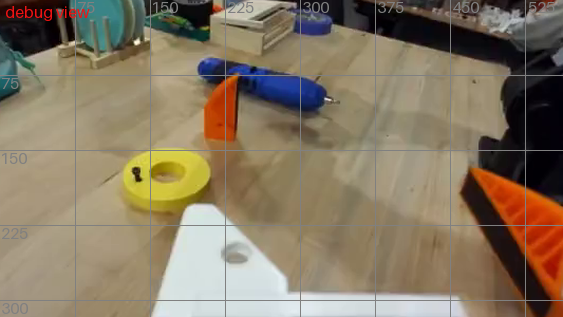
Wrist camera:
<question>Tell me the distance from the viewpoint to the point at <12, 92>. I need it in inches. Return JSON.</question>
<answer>{"value_in": 20.6}</answer>
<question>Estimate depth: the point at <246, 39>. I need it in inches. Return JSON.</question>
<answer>{"value_in": 29.2}</answer>
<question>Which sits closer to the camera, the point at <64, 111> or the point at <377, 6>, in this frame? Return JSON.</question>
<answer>{"value": "point at <64, 111>"}</answer>
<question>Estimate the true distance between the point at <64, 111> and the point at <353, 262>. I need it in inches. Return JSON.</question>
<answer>{"value_in": 16.3}</answer>
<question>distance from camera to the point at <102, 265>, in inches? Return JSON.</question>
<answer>{"value_in": 12.7}</answer>
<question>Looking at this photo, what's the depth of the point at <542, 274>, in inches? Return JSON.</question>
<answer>{"value_in": 6.0}</answer>
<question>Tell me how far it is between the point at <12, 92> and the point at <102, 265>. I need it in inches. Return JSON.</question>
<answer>{"value_in": 13.6}</answer>
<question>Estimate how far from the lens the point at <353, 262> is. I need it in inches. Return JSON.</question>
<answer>{"value_in": 14.0}</answer>
